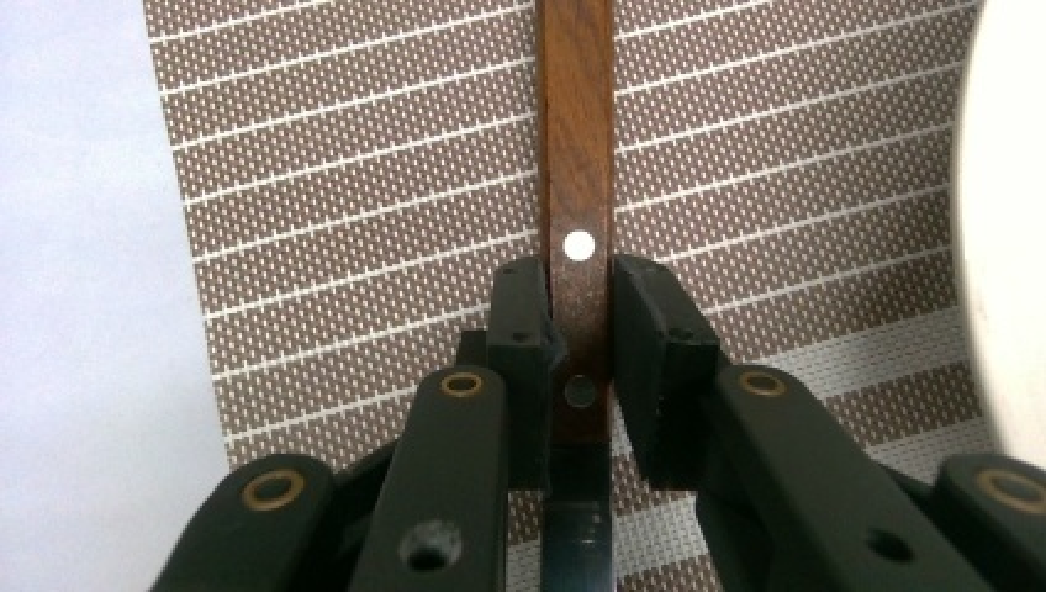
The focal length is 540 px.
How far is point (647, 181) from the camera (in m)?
0.115
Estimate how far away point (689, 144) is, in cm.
11.6
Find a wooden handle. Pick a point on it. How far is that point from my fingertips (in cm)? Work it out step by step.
Where the fingertips would meet: at (570, 305), depth: about 11.2 cm
Wooden handle: at (576, 30), depth: about 9.5 cm
Ahead = object depth - fingertip depth = 9.5 - 11.2 = -1.7 cm
Right of the fingertips: about 0.0 cm
Down from the fingertips: about -4.9 cm
Distance = sqrt(ahead^2 + right^2 + down^2) = sqrt((-1.7)^2 + 0.0^2 + (-4.9)^2) = 5.2 cm
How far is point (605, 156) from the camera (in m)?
0.095
